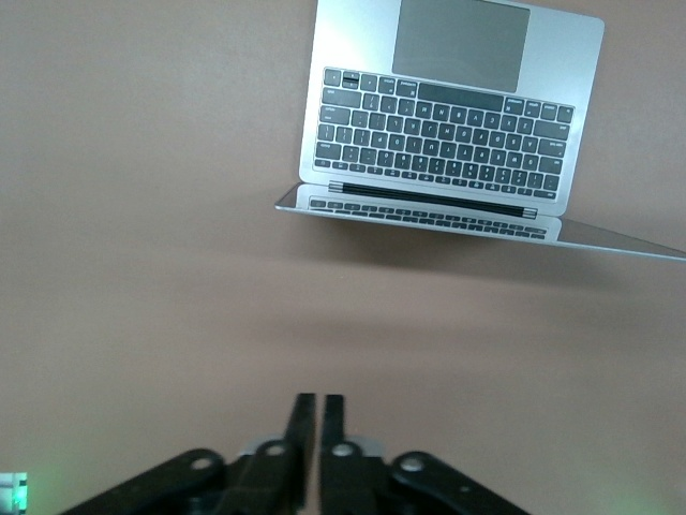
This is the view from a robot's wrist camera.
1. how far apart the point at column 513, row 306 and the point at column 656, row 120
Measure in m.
~0.259 m
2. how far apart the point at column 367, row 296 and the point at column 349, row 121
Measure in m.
~0.192 m
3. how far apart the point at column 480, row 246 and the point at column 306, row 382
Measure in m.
~0.257 m
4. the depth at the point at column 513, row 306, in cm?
~48.8 cm
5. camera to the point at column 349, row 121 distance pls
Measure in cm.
~43.8 cm
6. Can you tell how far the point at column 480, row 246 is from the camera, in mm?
~474 mm
